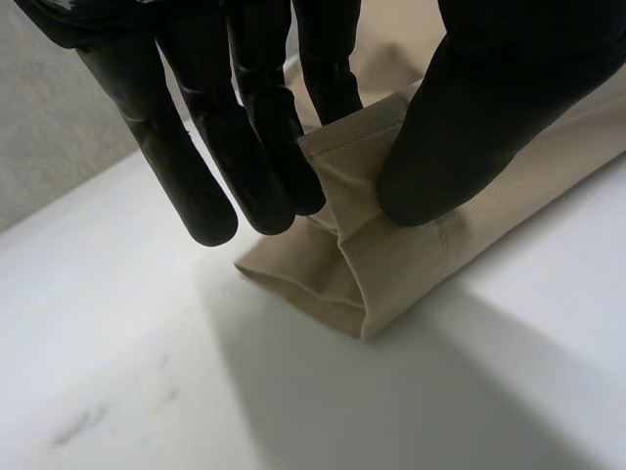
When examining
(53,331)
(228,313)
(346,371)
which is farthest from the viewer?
(53,331)

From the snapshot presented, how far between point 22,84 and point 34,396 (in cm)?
54.9

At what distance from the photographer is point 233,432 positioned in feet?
0.443

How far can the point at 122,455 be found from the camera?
0.483 ft

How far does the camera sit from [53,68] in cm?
56.9

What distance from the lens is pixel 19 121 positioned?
575 millimetres

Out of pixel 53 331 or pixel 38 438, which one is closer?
pixel 38 438

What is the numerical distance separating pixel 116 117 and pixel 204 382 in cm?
60.4

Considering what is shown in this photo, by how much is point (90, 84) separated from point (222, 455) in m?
0.646

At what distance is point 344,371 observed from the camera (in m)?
0.136

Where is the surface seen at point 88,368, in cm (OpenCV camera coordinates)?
(-12.0, 6.9, 20.2)

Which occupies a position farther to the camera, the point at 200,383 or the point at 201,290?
the point at 201,290

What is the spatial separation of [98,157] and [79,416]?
1.865 ft

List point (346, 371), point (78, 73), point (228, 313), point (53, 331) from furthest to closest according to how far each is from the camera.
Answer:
point (78, 73), point (53, 331), point (228, 313), point (346, 371)

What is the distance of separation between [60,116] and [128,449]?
0.615 metres

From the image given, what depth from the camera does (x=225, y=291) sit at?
0.664 feet

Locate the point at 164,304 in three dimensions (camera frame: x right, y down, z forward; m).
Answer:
(-0.085, 0.038, 0.219)

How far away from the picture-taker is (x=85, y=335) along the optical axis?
9.09 inches

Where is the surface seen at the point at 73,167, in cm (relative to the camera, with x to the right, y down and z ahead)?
(-39.5, -11.6, 62.7)

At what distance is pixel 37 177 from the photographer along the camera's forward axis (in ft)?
2.002

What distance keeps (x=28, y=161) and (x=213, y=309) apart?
58.8 centimetres

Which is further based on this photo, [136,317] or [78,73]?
[78,73]

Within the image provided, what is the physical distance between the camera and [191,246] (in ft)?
0.859
